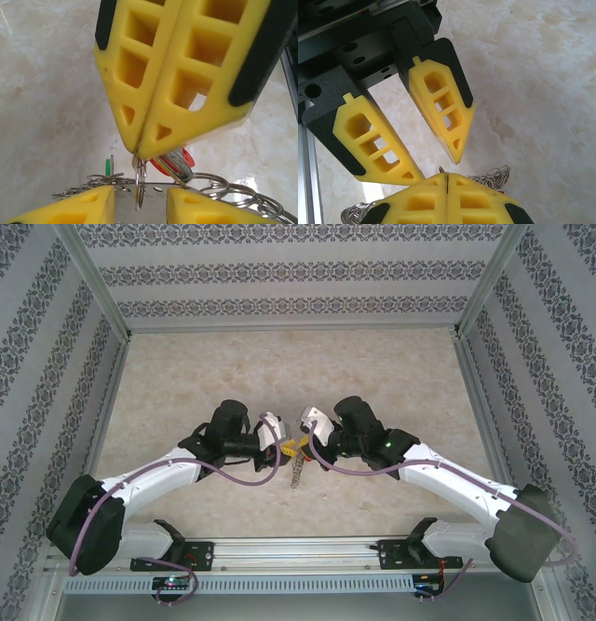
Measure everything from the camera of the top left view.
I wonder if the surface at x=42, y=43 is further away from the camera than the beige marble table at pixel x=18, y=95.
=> yep
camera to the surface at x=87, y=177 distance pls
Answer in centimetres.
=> Its depth is about 25.1 centimetres.
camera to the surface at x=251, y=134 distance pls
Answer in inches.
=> About 11.6 inches.
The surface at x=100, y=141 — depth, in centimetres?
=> Around 27.7 centimetres.
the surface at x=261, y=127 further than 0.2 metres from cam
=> yep
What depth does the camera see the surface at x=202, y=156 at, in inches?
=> Around 10.8 inches.
